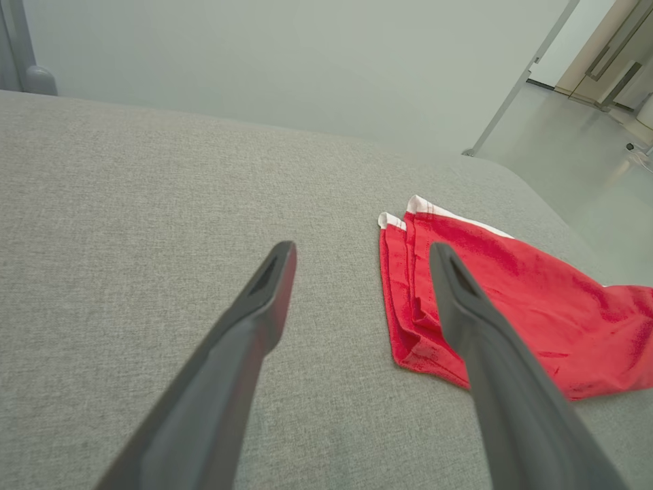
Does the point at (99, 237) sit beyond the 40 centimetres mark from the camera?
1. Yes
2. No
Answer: 2.
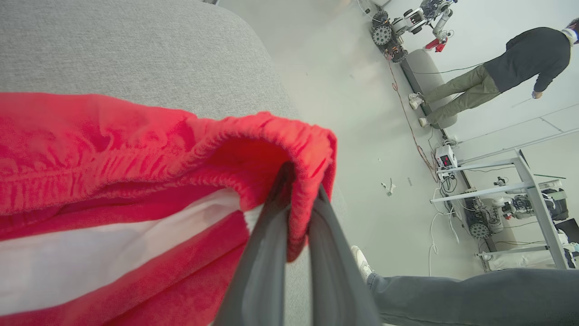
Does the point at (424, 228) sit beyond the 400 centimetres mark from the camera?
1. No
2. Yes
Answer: 1.
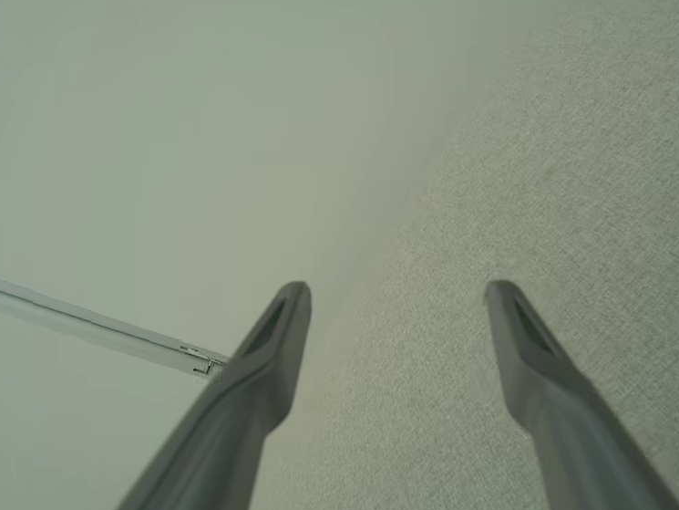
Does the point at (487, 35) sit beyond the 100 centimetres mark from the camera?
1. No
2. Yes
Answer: 1.
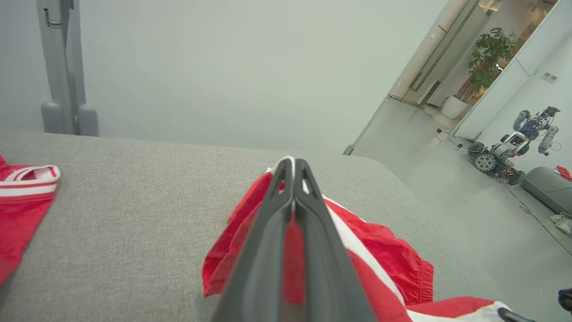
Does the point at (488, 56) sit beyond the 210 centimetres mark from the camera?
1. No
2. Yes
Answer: 2.
